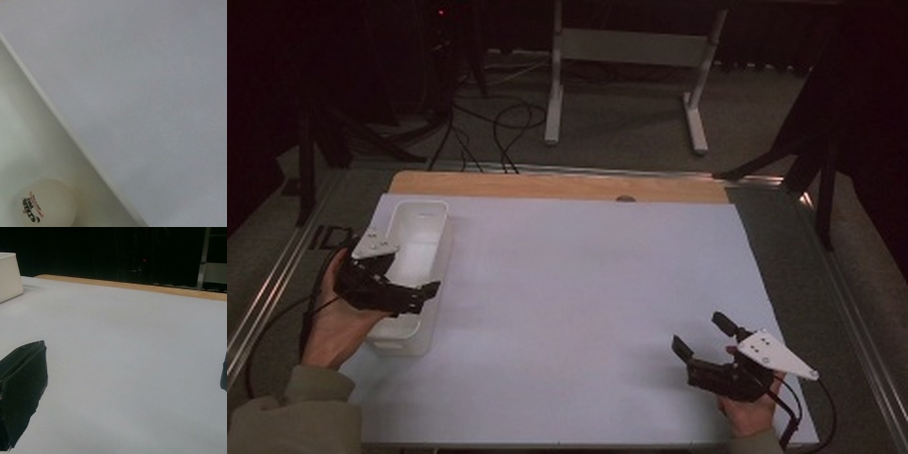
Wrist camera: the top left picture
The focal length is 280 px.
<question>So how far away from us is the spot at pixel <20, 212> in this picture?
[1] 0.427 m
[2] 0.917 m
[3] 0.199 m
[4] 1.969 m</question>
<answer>3</answer>
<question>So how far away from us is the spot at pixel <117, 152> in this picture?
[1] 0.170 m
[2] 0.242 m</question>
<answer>2</answer>
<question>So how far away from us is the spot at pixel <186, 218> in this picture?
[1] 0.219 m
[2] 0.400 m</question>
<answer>1</answer>
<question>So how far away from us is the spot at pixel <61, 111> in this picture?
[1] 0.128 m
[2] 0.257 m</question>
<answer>2</answer>
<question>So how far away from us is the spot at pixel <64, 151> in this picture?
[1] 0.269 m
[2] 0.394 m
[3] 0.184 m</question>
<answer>3</answer>
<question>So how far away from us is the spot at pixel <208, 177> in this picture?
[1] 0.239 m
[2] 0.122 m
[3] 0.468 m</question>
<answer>1</answer>
